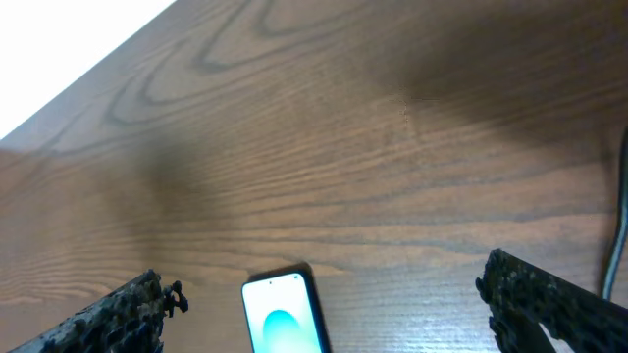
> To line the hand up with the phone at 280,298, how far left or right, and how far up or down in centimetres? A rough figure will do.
3 cm left, then 14 cm down
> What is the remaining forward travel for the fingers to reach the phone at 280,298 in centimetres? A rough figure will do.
13 cm
